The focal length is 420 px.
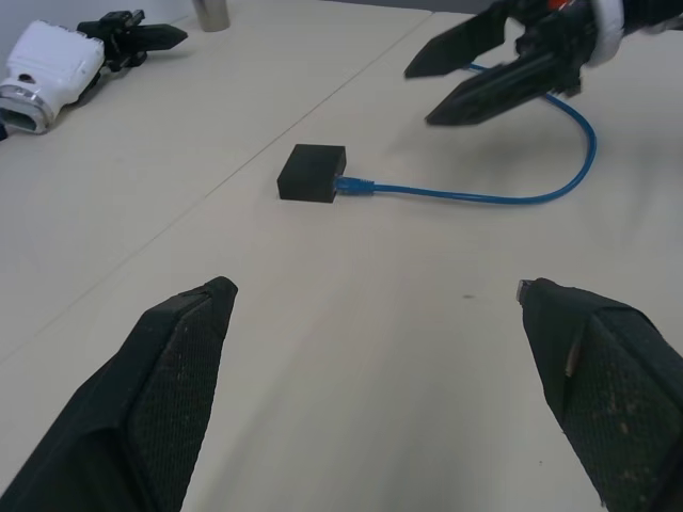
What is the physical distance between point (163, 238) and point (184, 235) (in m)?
0.015

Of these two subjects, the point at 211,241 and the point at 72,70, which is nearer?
the point at 211,241

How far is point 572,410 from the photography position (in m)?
0.077

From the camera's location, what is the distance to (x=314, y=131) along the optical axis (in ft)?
1.249

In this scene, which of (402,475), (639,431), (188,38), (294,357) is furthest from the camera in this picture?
(188,38)

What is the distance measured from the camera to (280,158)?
355mm

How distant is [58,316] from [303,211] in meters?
0.171

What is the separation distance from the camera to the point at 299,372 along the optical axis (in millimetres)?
220

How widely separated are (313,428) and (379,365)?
4.6cm

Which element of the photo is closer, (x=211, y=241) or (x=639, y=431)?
(x=639, y=431)

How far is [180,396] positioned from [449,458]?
14.0 centimetres

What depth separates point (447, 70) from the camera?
312mm

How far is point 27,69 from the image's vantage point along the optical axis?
407 millimetres

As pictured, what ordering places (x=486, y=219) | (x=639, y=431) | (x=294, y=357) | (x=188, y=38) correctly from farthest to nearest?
1. (x=188, y=38)
2. (x=486, y=219)
3. (x=294, y=357)
4. (x=639, y=431)

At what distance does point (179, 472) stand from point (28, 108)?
18.33 inches

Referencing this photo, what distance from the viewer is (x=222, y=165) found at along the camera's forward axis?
1.167 ft

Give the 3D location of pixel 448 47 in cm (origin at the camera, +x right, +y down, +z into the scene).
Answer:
(7.7, -15.2, 30.0)

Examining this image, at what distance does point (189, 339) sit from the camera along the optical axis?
75 mm

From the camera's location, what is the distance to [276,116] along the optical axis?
0.405 meters

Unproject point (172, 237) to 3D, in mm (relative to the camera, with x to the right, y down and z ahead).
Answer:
(-120, -15, 300)

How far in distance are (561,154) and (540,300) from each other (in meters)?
0.286

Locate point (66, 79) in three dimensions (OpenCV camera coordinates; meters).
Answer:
(-0.282, -0.185, 0.428)

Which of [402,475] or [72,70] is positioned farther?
[72,70]
